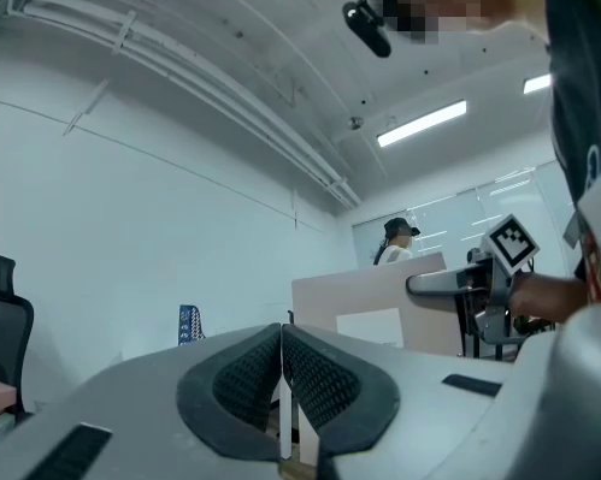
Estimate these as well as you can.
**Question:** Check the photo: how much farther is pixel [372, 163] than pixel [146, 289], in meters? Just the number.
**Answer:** 2.43

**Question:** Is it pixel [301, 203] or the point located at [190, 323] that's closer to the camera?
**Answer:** point located at [190, 323]

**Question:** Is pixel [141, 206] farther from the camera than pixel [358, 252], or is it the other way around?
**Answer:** pixel [358, 252]

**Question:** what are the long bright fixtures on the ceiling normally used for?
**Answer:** lighting up the room

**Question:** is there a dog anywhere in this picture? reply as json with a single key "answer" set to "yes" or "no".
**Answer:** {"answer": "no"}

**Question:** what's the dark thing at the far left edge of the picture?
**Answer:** it looks like the back of an office chair.

